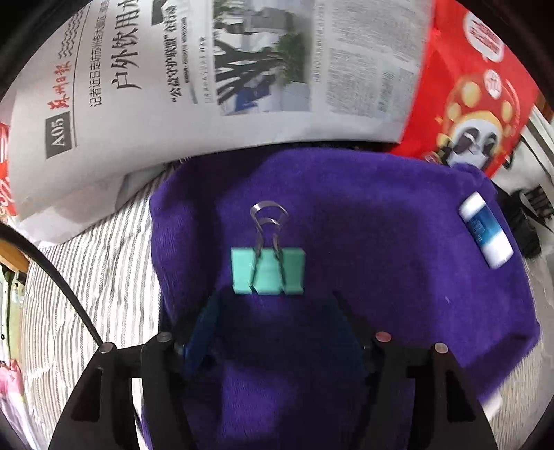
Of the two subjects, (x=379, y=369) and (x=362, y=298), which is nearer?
(x=379, y=369)

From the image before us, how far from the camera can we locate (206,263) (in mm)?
121

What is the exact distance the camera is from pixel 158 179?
7.18 inches

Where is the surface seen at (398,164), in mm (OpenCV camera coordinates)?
(109, -66, 153)

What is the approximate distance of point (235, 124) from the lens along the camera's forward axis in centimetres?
11.1

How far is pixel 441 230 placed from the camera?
15.3 cm

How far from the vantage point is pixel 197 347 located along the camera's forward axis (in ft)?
0.244

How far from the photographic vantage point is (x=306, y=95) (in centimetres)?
11.2

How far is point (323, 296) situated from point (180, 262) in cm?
8.7

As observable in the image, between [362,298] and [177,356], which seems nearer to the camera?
[177,356]

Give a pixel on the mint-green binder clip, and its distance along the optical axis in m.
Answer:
(268, 272), 0.121 m

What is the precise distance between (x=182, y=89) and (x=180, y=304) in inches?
4.49

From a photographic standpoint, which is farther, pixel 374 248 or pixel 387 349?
pixel 374 248

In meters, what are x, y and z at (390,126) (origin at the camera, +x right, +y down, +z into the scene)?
(0.097, -0.095, 0.138)

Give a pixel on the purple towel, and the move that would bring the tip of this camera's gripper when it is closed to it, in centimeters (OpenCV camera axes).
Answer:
(381,242), offset (8.2, -3.3, 1.5)

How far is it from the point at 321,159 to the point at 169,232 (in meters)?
0.118

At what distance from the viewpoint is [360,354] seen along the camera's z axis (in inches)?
2.64

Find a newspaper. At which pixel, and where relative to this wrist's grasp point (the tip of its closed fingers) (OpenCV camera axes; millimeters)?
(208, 87), offset (-37, -121, -38)

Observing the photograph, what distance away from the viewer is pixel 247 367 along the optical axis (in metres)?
0.105

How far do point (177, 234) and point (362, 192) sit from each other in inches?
5.60
